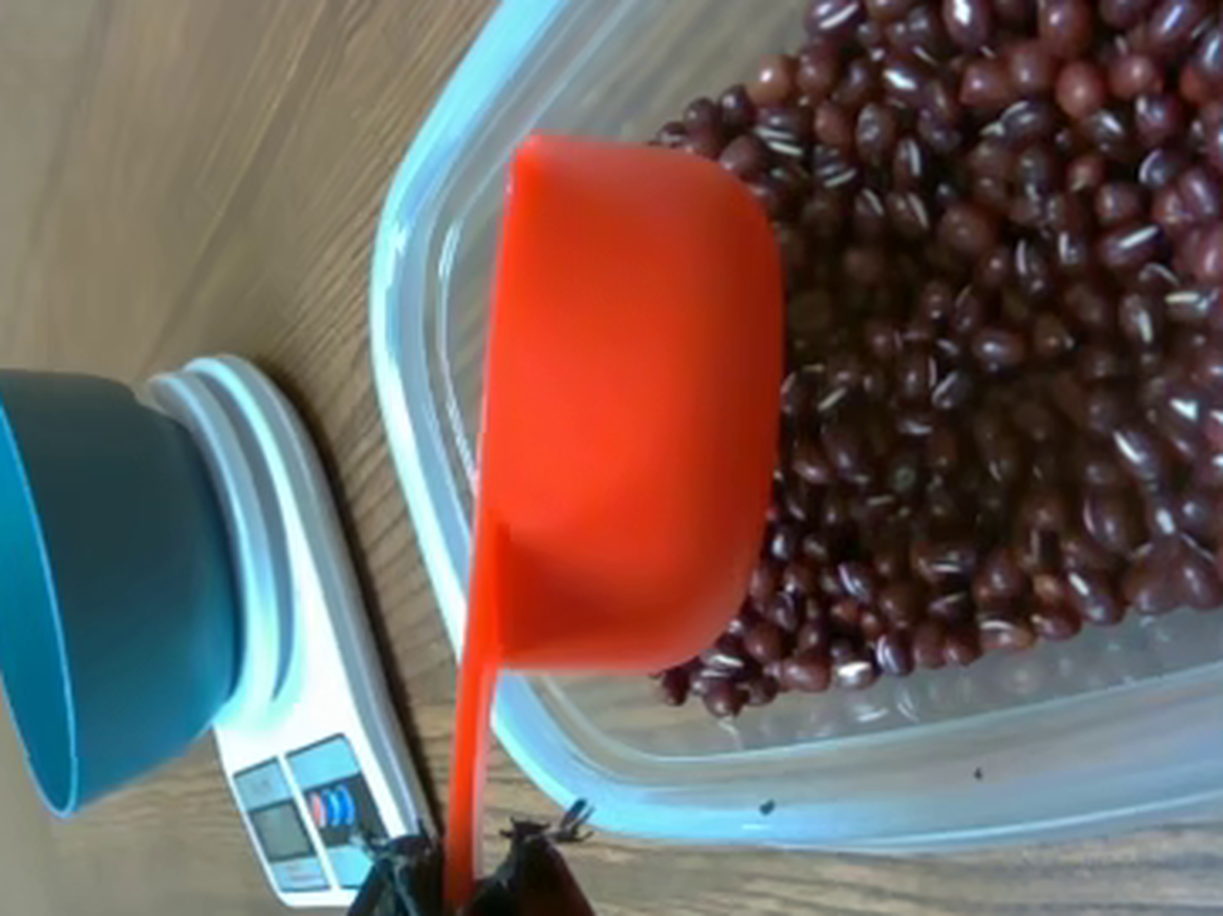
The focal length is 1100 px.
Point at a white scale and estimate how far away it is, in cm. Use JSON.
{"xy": [312, 738], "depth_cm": 39.7}
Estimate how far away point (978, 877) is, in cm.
19.7
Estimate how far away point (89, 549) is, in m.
0.337
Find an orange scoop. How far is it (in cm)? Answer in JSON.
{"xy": [633, 332], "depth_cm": 9.9}
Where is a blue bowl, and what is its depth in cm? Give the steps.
Location: (109, 596)
Opposite edges: (65, 377), (143, 772)
Size in the image = sqrt((143 - 65)^2 + (772 - 377)^2) = 403 px
Physical size: about 13.7 cm
Depth = focal length * physical size / size in the image = 1100 * 13.7 / 403 = 37.4 cm
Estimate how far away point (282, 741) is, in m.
0.419
